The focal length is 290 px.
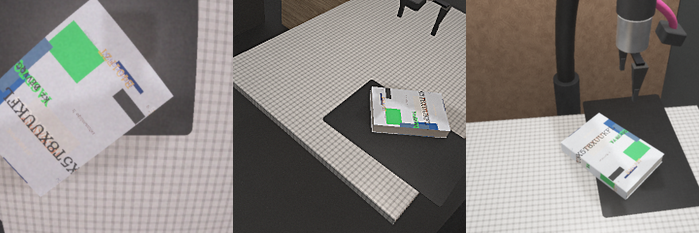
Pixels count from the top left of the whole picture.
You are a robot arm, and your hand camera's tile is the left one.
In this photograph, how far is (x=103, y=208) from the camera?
43.6 cm

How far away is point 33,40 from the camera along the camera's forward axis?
1.213ft

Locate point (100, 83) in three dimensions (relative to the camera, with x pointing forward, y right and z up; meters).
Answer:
(0.352, -0.019, 0.039)

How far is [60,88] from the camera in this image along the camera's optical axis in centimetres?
35.3

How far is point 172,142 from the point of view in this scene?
1.352ft

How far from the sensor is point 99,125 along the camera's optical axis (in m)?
0.365

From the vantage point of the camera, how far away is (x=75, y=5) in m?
0.360

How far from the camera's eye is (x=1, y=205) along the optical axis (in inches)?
17.05

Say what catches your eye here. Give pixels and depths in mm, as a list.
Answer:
- book [68,99]: 356 mm

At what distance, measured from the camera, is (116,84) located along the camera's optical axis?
0.353 meters
